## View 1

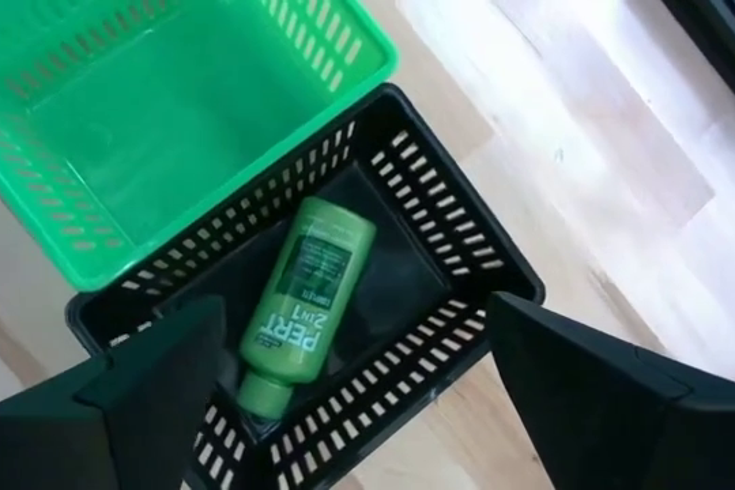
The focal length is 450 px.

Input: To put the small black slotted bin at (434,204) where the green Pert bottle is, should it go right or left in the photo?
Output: Left
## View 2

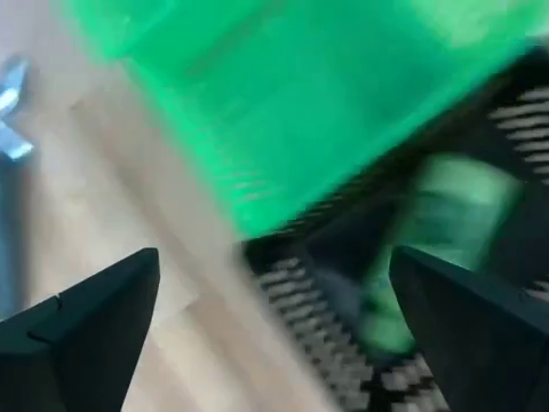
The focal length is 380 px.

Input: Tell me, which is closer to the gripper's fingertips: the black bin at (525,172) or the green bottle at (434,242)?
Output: The green bottle
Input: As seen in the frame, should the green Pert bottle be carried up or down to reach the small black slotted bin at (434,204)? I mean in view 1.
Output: Up
